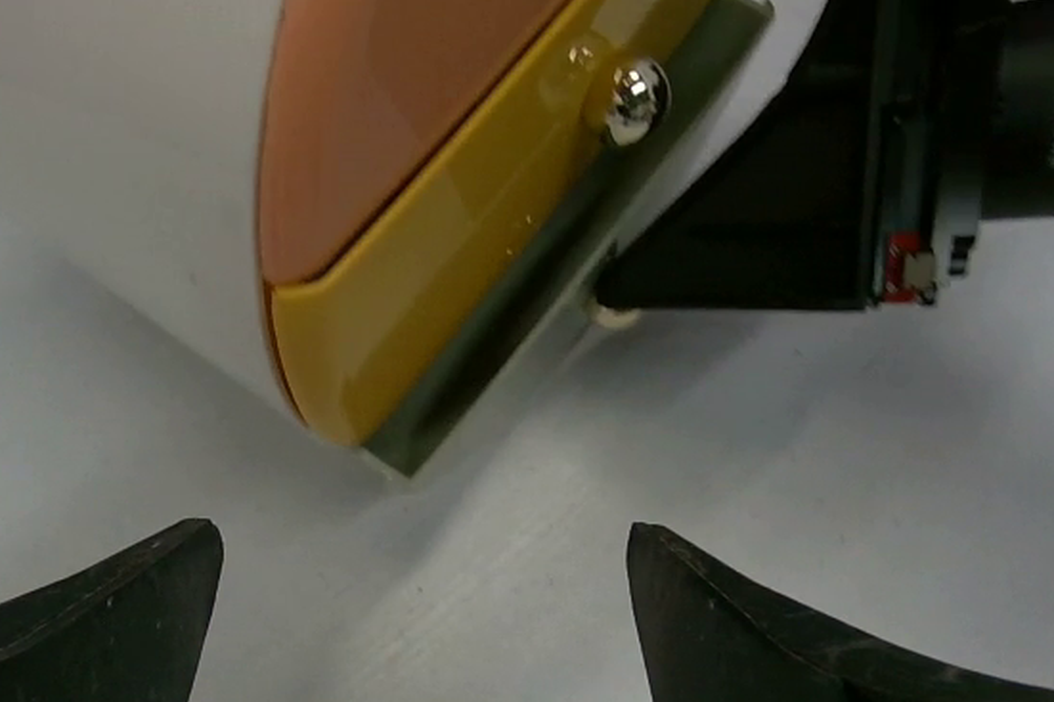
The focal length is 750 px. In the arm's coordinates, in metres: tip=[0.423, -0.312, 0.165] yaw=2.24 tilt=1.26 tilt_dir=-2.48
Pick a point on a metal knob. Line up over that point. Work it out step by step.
Metal knob: pixel (634, 98)
Spot straight below the gripper: (422, 640)
Offset right in the picture ~ 0.052 m
Offset up in the picture ~ 0.114 m
Picture right, in the arm's axes = (cos(yaw), sin(yaw)) = (cos(2.24), sin(2.24)) = (-0.620, 0.784)
Picture up, in the arm's axes = (-sin(yaw), cos(yaw)) = (-0.784, -0.620)
Move = offset right * picture right + offset up * picture up = 0.052 * (-0.620, 0.784) + 0.114 * (-0.784, -0.620) = (-0.122, -0.030) m
New position = tip + move = (0.423, -0.312) + (-0.122, -0.030) = (0.301, -0.342) m
Length of the move = sqrt((-0.122)**2 + (-0.030)**2) = 0.126 m
Lined up to begin with (within 0.02 m)? 0.126 >= 0.02, so no
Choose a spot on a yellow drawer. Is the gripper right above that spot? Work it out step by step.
Yellow drawer: pixel (481, 220)
Spot straight below the gripper: (422, 640)
Offset right in the picture ~ 0.012 m
Offset up in the picture ~ 0.077 m
Picture right, in the arm's axes = (cos(yaw), sin(yaw)) = (cos(2.24), sin(2.24)) = (-0.620, 0.784)
Picture up, in the arm's axes = (-sin(yaw), cos(yaw)) = (-0.784, -0.620)
Move = offset right * picture right + offset up * picture up = 0.012 * (-0.620, 0.784) + 0.077 * (-0.784, -0.620) = (-0.068, -0.038) m
New position = tip + move = (0.423, -0.312) + (-0.068, -0.038) = (0.355, -0.350) m
Length of the move = sqrt((-0.068)**2 + (-0.038)**2) = 0.078 m
Lined up (within 0.02 m)? 0.078 >= 0.02, so no
